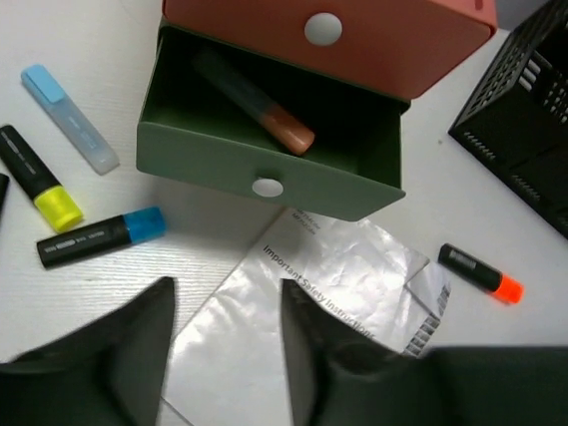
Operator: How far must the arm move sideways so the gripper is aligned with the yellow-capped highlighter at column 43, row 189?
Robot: Left: 16.1 cm.
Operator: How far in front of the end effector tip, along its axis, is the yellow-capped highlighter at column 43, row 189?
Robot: 15.8 cm.
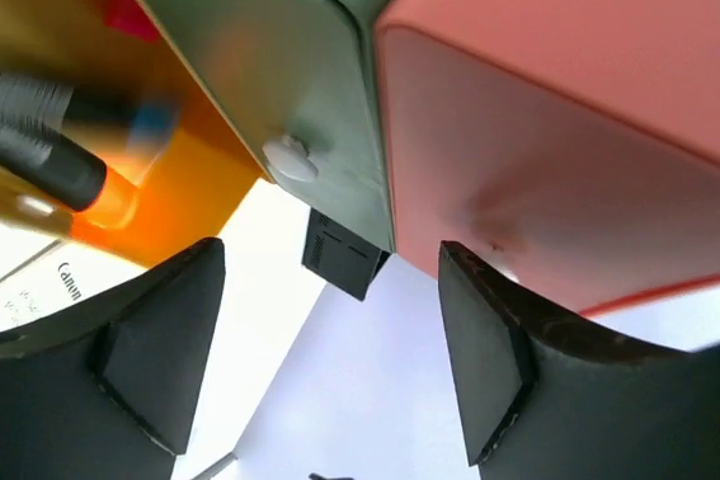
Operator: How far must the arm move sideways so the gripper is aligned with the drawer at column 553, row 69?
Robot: Right: 3.5 cm.
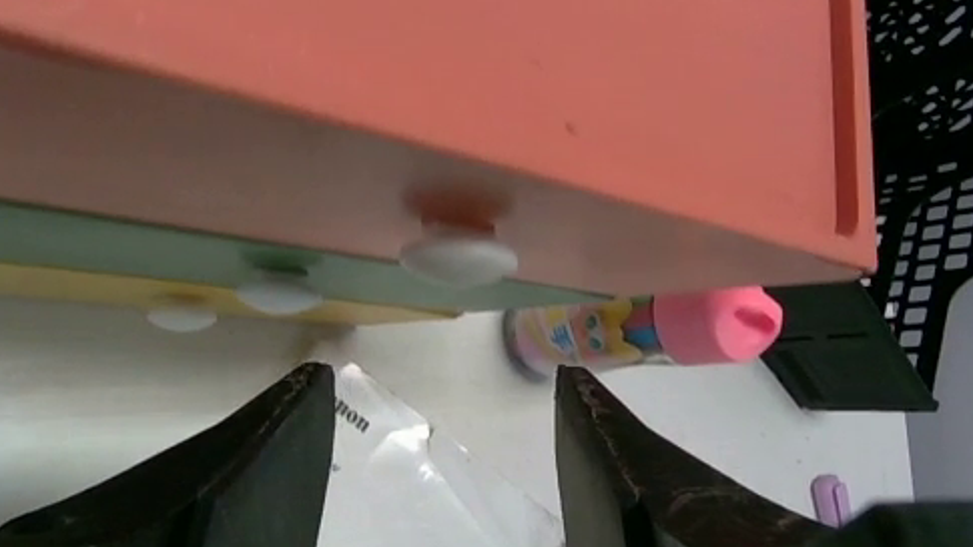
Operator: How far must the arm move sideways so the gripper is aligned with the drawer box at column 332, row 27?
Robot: Left: 1.0 cm.
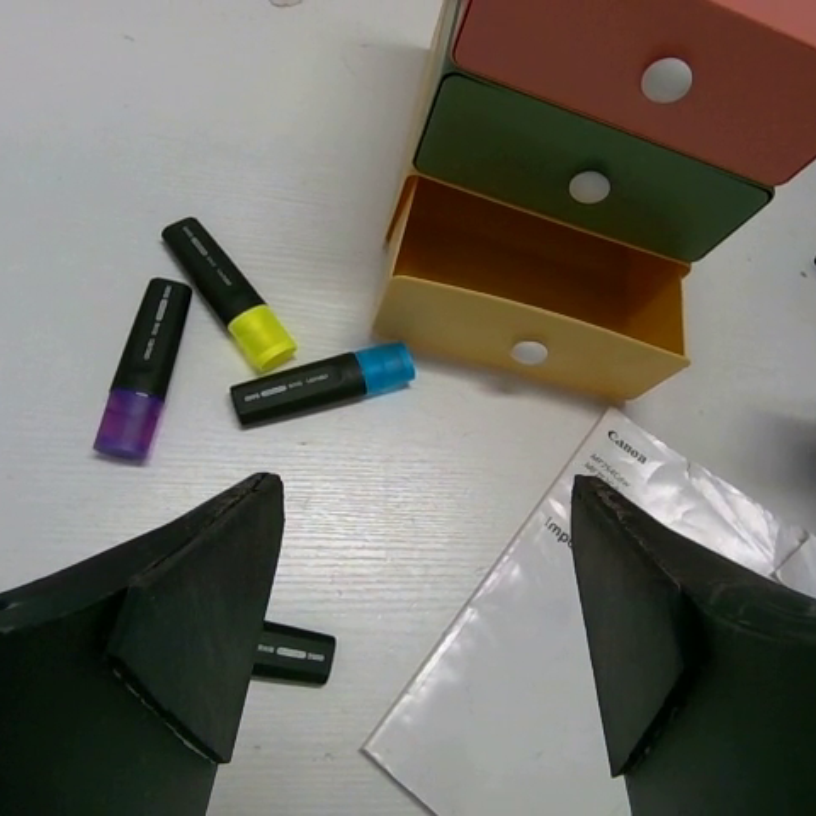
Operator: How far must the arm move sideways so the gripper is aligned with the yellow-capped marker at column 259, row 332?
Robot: Left: 10.3 cm.
